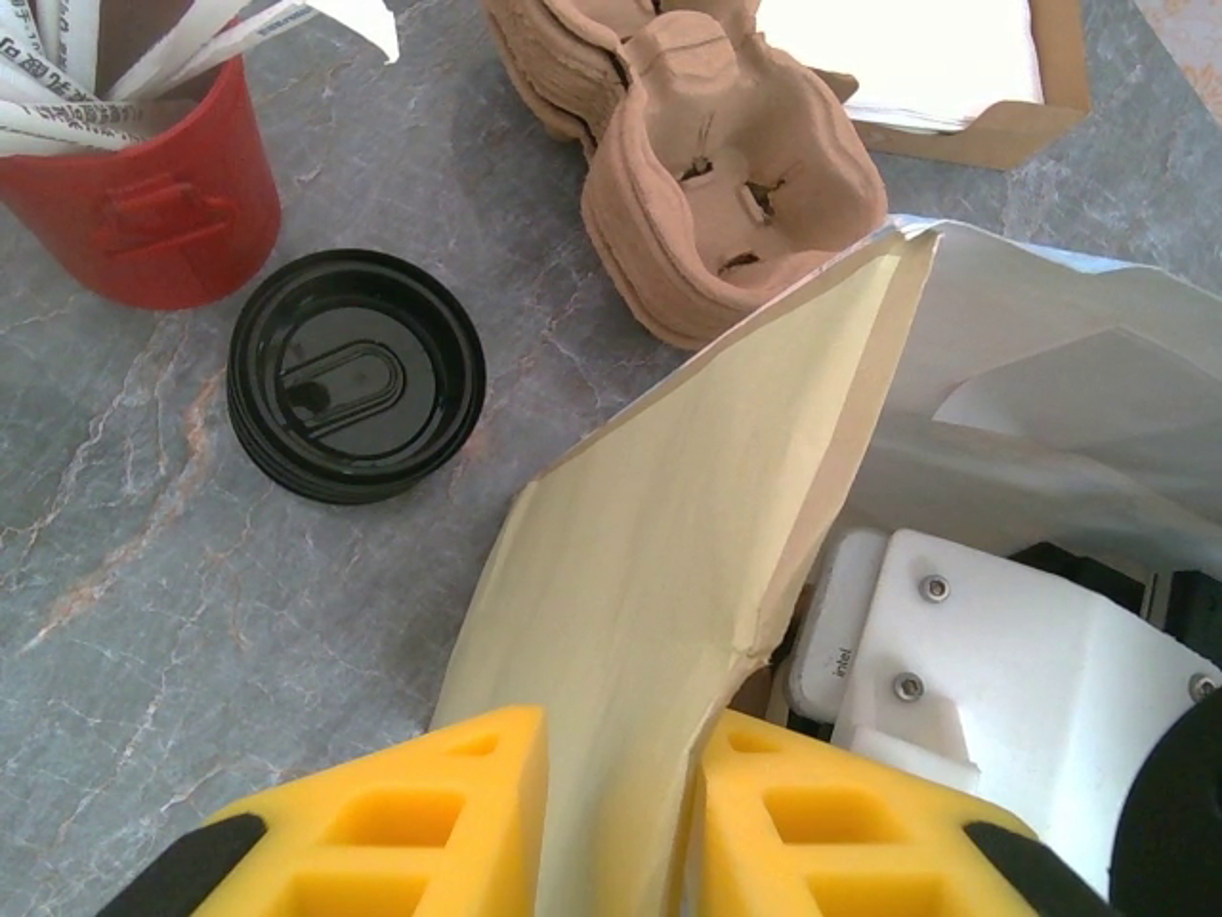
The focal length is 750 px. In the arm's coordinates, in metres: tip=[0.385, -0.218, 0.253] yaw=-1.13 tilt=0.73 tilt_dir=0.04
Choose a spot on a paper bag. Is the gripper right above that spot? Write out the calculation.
Paper bag: pixel (646, 568)
Where the gripper would land: (611, 738)
Gap right in the picture ≈ 0.008 m
Gap up in the picture ≈ 0.023 m
Picture right, in the arm's axes = (cos(yaw), sin(yaw)) = (cos(-1.13), sin(-1.13)) = (0.427, -0.904)
Picture up, in the arm's axes = (-sin(yaw), cos(yaw)) = (0.904, 0.427)
Move = gap right × picture right + gap up × picture up = 0.008 × (0.427, -0.904) + 0.023 × (0.904, 0.427) = (0.024, 0.003) m
Target = tip + move = (0.385, -0.218) + (0.024, 0.003) = (0.409, -0.215) m
Distance to move = √(0.024² + 0.003²) = 0.024 m
Lined up (within 0.02 m)? 0.024 ≥ 0.02, so no
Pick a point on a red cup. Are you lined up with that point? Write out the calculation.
Red cup: pixel (163, 224)
Where the gripper would land: (611, 738)
Gap right in the picture ≈ -0.100 m
Gap up in the picture ≈ 0.142 m
Picture right, in the arm's axes = (cos(yaw), sin(yaw)) = (cos(-1.13), sin(-1.13)) = (0.427, -0.904)
Picture up, in the arm's axes = (-sin(yaw), cos(yaw)) = (0.904, 0.427)
Move = gap right × picture right + gap up × picture up = -0.100 × (0.427, -0.904) + 0.142 × (0.904, 0.427) = (0.086, 0.151) m
Target = tip + move = (0.385, -0.218) + (0.086, 0.151) = (0.471, -0.067) m
Distance to move = √(0.086² + 0.151²) = 0.174 m
Lined up (within 0.02 m)? 0.174 ≥ 0.02, so no
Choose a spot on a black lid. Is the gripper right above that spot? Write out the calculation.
Black lid: pixel (354, 352)
Where the gripper would land: (611, 738)
Gap right in the picture ≈ -0.039 m
Gap up in the picture ≈ 0.116 m
Picture right, in the arm's axes = (cos(yaw), sin(yaw)) = (cos(-1.13), sin(-1.13)) = (0.427, -0.904)
Picture up, in the arm's axes = (-sin(yaw), cos(yaw)) = (0.904, 0.427)
Move = gap right × picture right + gap up × picture up = -0.039 × (0.427, -0.904) + 0.116 × (0.904, 0.427) = (0.088, 0.085) m
Target = tip + move = (0.385, -0.218) + (0.088, 0.085) = (0.473, -0.133) m
Distance to move = √(0.088² + 0.085²) = 0.122 m
Lined up (within 0.02 m)? 0.122 ≥ 0.02, so no
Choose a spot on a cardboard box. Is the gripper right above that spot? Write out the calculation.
Cardboard box: pixel (1012, 132)
Where the gripper would land: (611, 738)
Gap right in the picture ≈ 0.300 m
Gap up in the picture ≈ 0.275 m
Picture right, in the arm's axes = (cos(yaw), sin(yaw)) = (cos(-1.13), sin(-1.13)) = (0.427, -0.904)
Picture up, in the arm's axes = (-sin(yaw), cos(yaw)) = (0.904, 0.427)
Move = gap right × picture right + gap up × picture up = 0.300 × (0.427, -0.904) + 0.275 × (0.904, 0.427) = (0.377, -0.154) m
Target = tip + move = (0.385, -0.218) + (0.377, -0.154) = (0.762, -0.372) m
Distance to move = √(0.377² + (-0.154)²) = 0.407 m
Lined up (within 0.02 m)? 0.407 ≥ 0.02, so no
